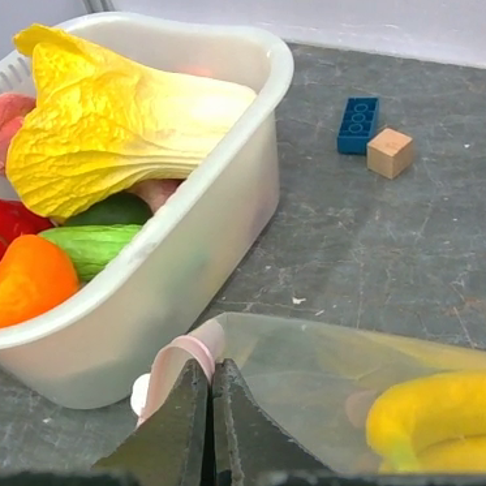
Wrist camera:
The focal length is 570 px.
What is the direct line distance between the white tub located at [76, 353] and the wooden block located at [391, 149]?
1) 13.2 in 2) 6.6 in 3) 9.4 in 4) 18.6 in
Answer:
1)
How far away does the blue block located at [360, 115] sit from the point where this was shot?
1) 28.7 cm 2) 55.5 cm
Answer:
2)
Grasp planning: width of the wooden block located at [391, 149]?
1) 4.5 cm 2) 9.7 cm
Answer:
1)
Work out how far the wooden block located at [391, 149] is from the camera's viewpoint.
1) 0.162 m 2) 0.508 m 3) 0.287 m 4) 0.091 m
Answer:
2)
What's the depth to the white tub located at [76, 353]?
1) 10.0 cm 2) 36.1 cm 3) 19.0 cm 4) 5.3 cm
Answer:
2)
